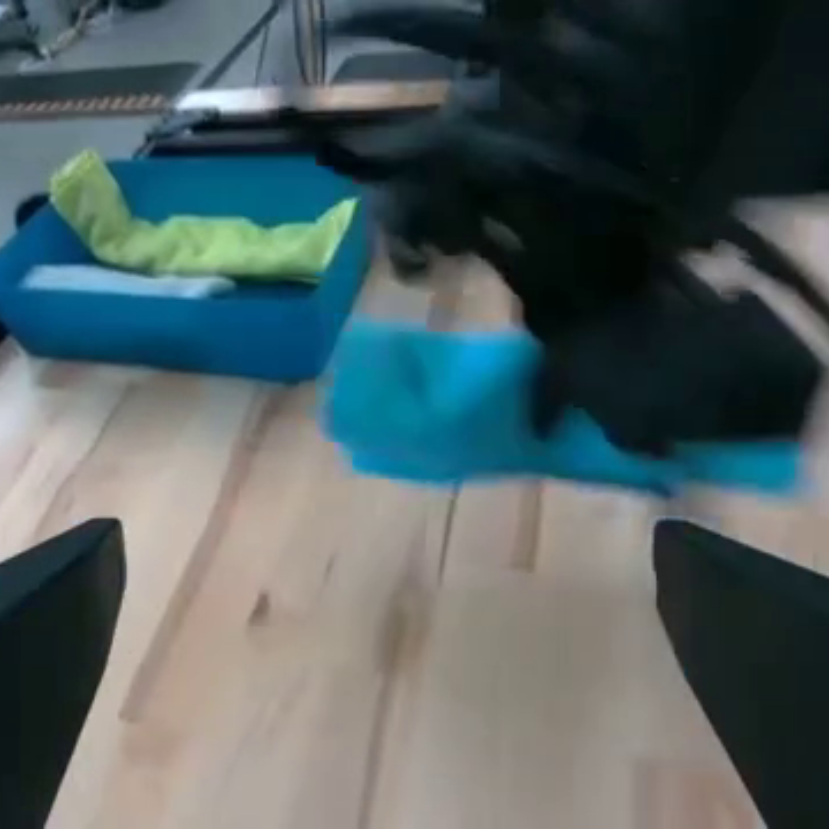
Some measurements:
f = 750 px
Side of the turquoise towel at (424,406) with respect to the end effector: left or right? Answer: right
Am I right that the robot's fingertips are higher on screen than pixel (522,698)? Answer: yes
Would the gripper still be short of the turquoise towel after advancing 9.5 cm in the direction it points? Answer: yes
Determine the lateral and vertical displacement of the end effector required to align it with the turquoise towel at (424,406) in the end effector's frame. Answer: right: 2.7 cm, down: 3.2 cm
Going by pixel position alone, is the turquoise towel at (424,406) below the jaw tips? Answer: no
